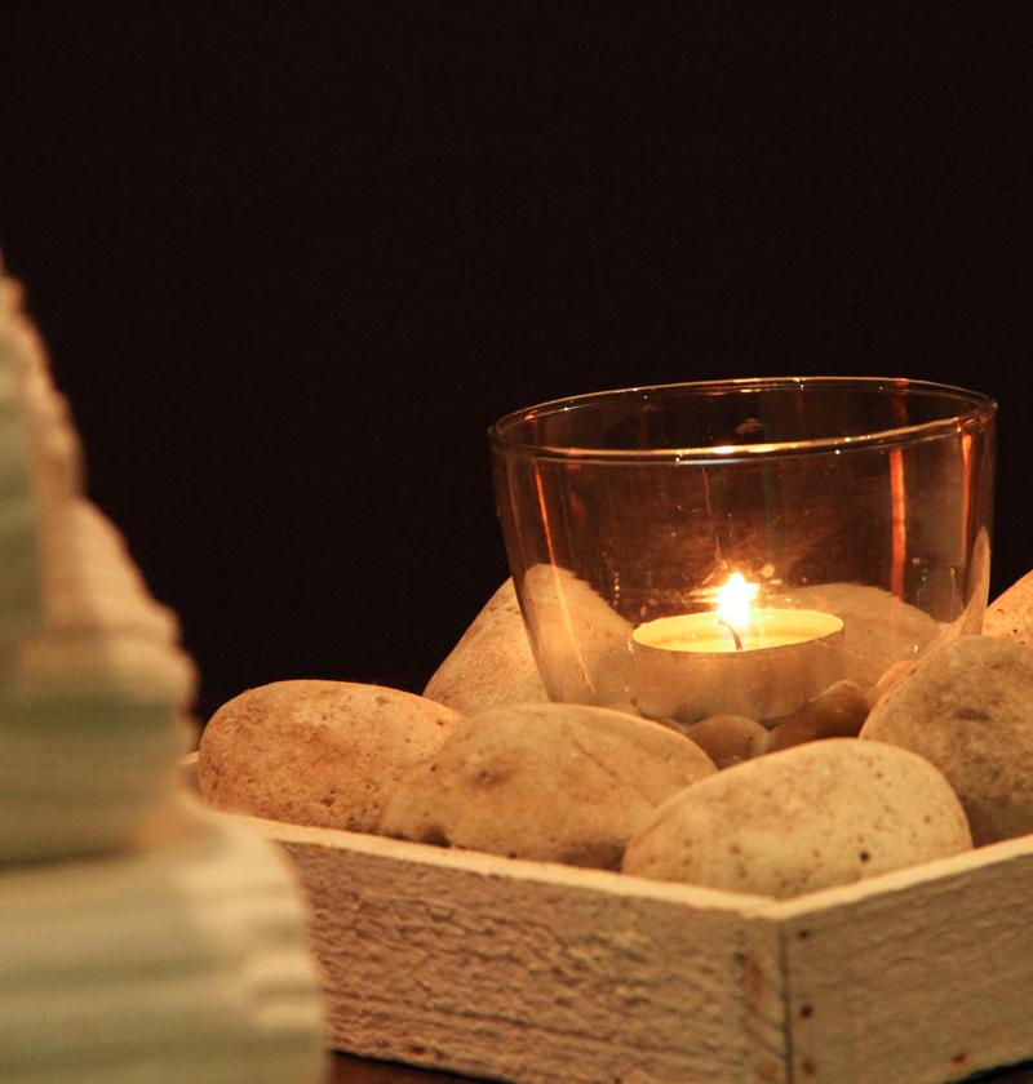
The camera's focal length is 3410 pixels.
Distance of the glass votive holder at x=743, y=536 relative to the glass rim at x=759, y=451?
=> Around 1.9 centimeters, point to point.
What's the z-distance of the glass rim at x=759, y=451 from the camera?
=> It's 61.5 centimeters away.
Looking at this photo, what's the depth of the glass votive holder at x=743, y=536?
=> It's 62.6 centimeters away.
Let me know the depth of the stone at x=803, y=821.
=> The depth is 52.8 centimeters.
Using depth, how far is the stone at x=803, y=821 from the lit candle at x=735, y=660?
=> approx 9.7 centimeters
Please report the distance between the lens and the lit candle at x=735, y=660.
=> The camera is 62.3 centimeters from the lit candle at x=735, y=660.
